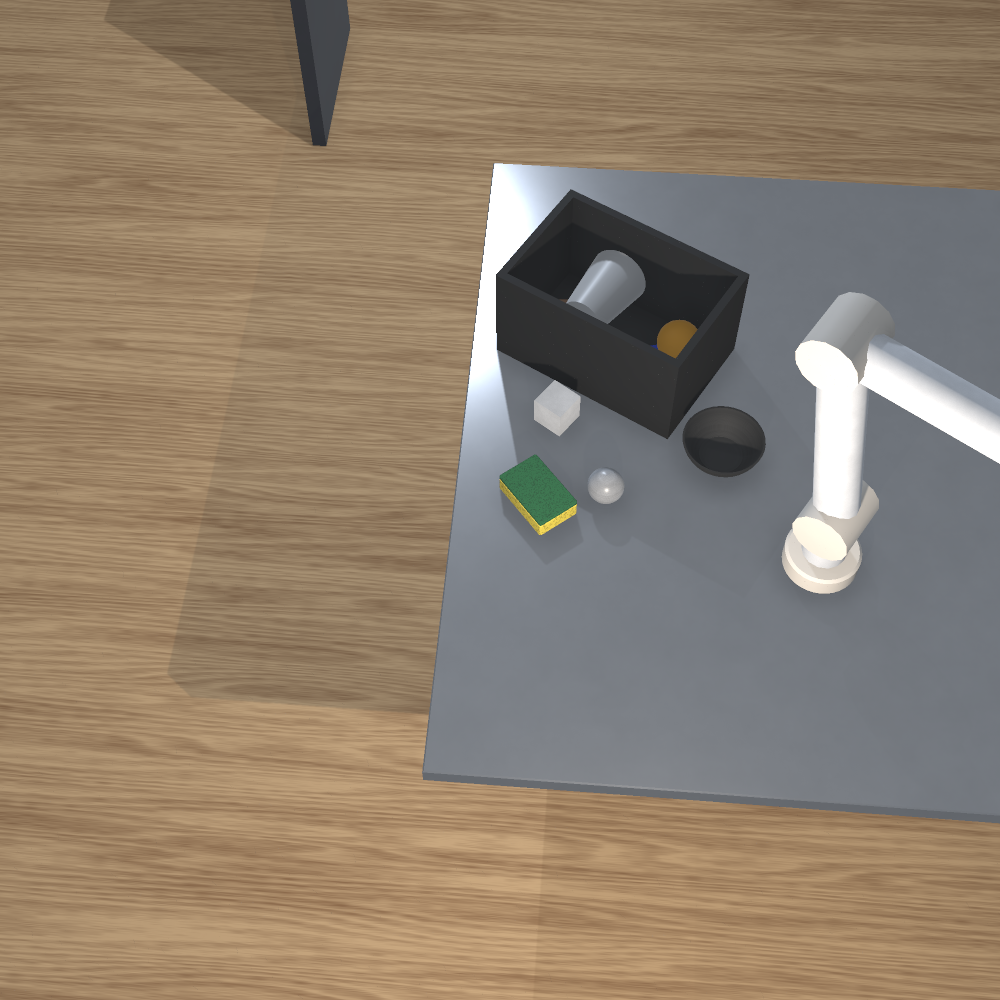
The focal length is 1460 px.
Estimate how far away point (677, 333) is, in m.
2.13
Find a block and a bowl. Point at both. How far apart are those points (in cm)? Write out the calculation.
Block: at (557, 407), depth ≈ 209.5 cm
Bowl: at (723, 441), depth ≈ 211.4 cm
Offset in the image plane ≈ 24.6 cm
Depth offset = 211.4 - 209.5 = 1.9 cm
Total distance = sqrt(offset in the image plane^2 + depth offset^2) = sqrt(24.6^2 + 1.9^2) = 24.7 cm
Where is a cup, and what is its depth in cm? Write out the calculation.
Pixel: (608, 286)
Edges: (586, 272), (632, 302)
Apparent size = sqrt((632 - 586)^2 + (302 - 272)^2) = 55 px
Real size ≈ 8.1 cm
Distance from the camera = focal length * real size / apparent size = 1460 * 8.1 / 55 = 215.0 cm
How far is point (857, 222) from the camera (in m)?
2.35
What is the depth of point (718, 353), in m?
2.14
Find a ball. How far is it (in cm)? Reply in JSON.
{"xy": [605, 485], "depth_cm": 202.3}
